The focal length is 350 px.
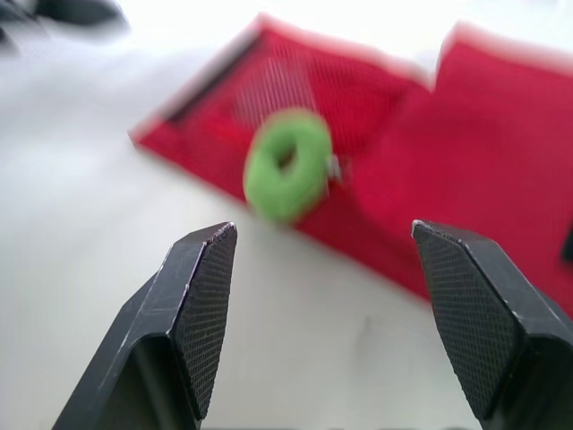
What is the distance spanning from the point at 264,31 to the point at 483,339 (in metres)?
0.346

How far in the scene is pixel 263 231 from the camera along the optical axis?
214 mm

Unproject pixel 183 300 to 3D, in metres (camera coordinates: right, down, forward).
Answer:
(-0.019, 0.016, 0.062)

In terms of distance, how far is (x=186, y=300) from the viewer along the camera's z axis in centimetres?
6.3

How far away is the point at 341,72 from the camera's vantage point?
290mm

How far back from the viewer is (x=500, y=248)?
7.3 cm

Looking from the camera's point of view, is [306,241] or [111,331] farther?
[306,241]

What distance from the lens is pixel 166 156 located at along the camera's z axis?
0.865 feet

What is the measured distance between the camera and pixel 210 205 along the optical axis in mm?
233

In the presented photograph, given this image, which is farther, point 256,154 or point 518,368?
point 256,154

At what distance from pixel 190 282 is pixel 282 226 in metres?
0.151

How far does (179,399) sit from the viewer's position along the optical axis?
63mm

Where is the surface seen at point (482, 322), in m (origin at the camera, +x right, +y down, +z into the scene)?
(0.037, 0.021, 0.065)

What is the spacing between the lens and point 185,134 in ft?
0.891

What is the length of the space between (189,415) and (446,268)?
2.46 inches

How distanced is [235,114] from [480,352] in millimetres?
248

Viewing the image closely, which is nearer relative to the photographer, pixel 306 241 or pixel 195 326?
pixel 195 326

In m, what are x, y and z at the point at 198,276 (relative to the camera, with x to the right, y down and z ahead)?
(-0.018, 0.012, 0.068)

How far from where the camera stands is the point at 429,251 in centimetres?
9.0
